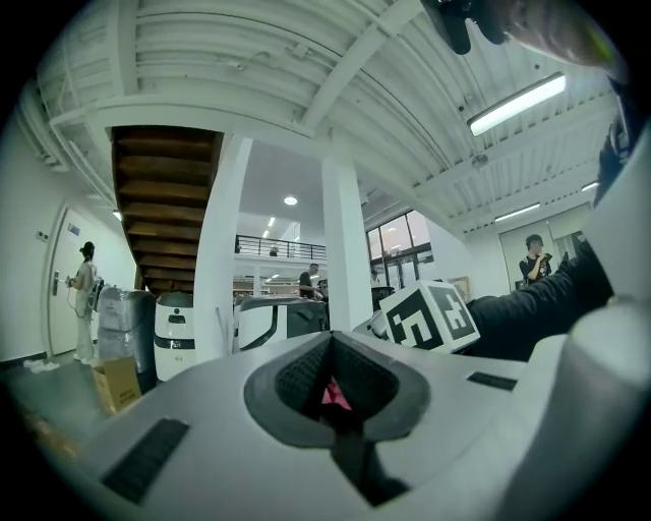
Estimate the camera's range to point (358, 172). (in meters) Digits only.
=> 1.59
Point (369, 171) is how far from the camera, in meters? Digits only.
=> 1.58
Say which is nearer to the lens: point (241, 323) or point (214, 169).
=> point (241, 323)
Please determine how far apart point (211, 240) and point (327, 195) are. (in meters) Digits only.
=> 0.95
